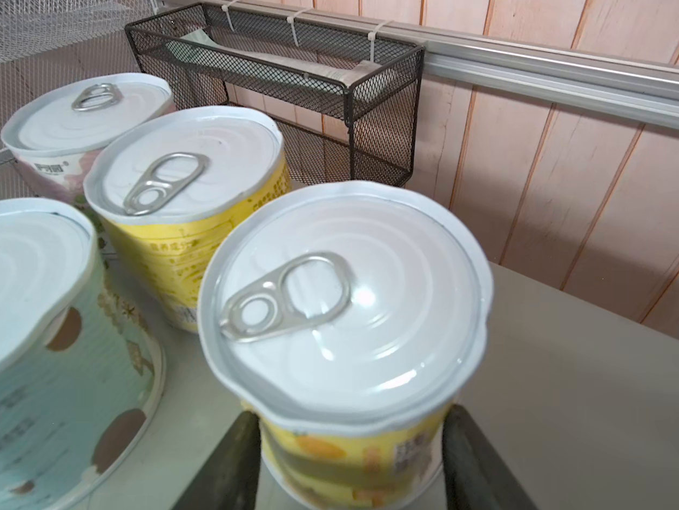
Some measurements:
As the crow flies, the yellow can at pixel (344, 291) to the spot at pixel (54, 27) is 501 mm.
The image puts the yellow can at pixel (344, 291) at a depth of 76 mm.
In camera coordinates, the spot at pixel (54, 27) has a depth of 382 mm.
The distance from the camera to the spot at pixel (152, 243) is 122 mm.
